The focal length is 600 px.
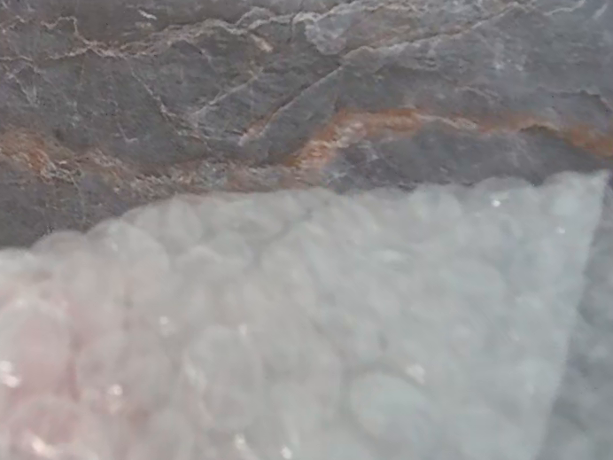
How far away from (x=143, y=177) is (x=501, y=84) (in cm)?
8.9

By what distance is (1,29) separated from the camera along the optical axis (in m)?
0.149

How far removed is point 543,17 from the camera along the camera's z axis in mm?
173

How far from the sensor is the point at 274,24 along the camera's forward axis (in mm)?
162

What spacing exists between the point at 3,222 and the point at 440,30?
0.399 feet

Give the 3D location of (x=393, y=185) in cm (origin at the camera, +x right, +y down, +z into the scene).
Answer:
(1.9, -1.1, 16.3)

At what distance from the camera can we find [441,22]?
6.65 inches

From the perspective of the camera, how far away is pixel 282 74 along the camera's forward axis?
16.1 centimetres

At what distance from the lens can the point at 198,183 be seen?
0.155 meters

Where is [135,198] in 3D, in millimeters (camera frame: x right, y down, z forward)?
(-44, -7, 151)

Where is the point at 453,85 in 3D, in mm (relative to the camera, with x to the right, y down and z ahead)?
(33, -34, 168)

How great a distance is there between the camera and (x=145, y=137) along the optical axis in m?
0.153

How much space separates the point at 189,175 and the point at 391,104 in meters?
0.052

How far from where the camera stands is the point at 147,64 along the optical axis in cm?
15.5

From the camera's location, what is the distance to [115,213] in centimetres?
15.0
